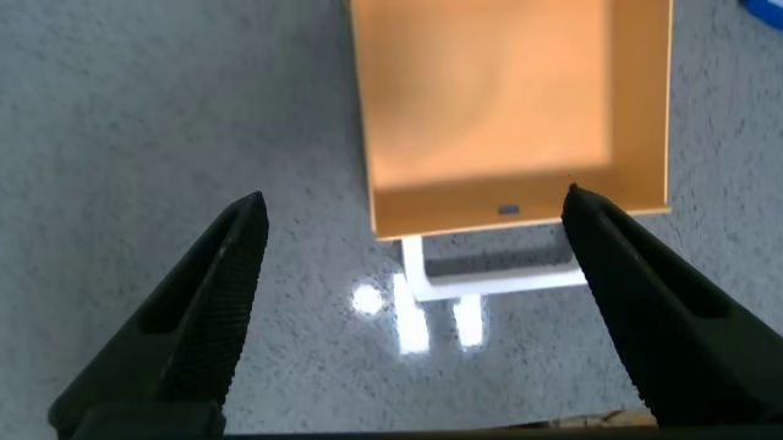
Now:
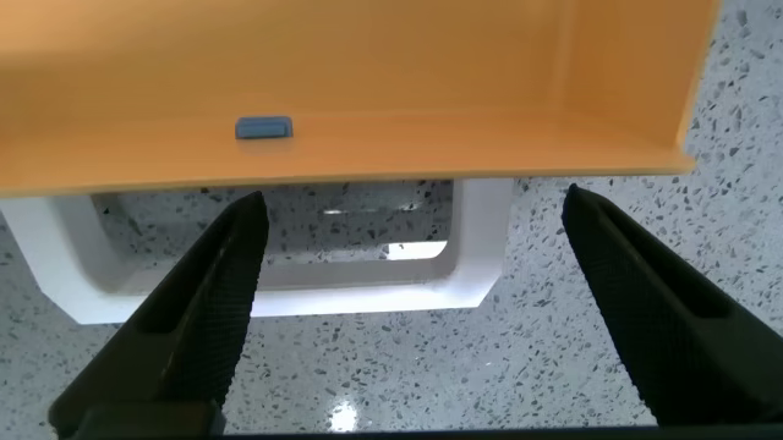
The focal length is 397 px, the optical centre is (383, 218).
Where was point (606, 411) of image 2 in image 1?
hidden
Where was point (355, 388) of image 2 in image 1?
[520, 352]
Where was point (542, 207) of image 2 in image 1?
hidden
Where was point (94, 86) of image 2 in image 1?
[412, 196]
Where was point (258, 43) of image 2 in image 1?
[483, 175]
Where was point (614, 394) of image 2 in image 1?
hidden
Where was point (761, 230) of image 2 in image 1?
[720, 246]
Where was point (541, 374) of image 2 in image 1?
hidden
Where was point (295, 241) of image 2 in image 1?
[492, 264]
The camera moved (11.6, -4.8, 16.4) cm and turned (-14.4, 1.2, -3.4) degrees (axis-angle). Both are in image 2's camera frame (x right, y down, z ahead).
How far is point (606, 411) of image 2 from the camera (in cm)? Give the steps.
In image 1: hidden, so can't triangulate
Depth ≈ 19.8 cm
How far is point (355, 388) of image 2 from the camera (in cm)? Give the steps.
In image 1: (520, 352)
Lens distortion: small
Corrected for the turn = (520, 352) rotated by (14.4, -1.2, 3.4) degrees = (499, 254)
Disparity in x = 499 − 355 = 144 px
Pixels from centre = 499 − 383 = 116 px
Depth = (focal length × move right − pixels from centre × move ahead) ÷ disparity = (397 × 11.6 − 116 × 16.4) ÷ 144 = (4605.2 − 1902.4) ÷ 144 = 2702.8 ÷ 144 = 18.8 cm
